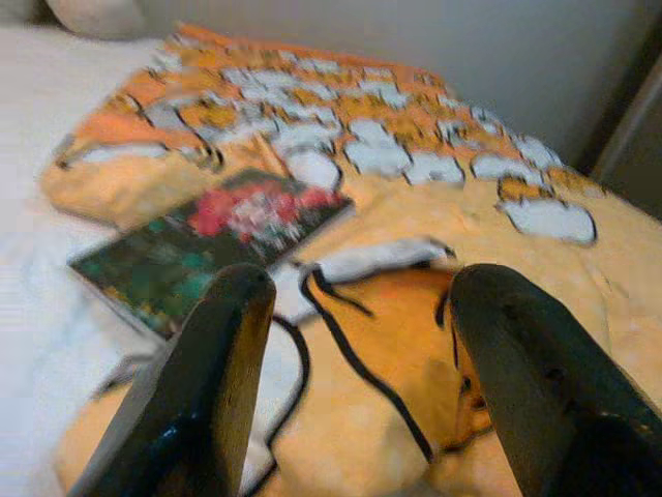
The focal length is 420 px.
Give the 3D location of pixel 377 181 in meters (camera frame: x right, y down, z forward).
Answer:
(0.059, -0.083, 0.552)

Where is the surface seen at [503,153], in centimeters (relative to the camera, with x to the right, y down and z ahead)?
(29.5, -15.7, 72.1)

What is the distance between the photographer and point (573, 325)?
0.071 meters

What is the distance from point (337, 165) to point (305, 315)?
0.233 m

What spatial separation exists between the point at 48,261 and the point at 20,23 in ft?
3.074

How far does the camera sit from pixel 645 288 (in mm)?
429

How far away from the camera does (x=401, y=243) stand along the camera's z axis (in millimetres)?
266

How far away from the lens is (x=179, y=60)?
90.5 cm

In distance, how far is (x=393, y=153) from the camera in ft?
2.120

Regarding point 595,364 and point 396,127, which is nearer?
point 595,364

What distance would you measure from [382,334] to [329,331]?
0.097 ft

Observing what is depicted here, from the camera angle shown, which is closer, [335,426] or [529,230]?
[335,426]

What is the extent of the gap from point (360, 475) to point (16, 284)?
284 mm

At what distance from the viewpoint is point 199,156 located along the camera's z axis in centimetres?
44.8

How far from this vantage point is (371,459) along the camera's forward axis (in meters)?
0.201

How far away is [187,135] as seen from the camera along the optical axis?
570 mm

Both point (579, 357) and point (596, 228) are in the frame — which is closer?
point (579, 357)
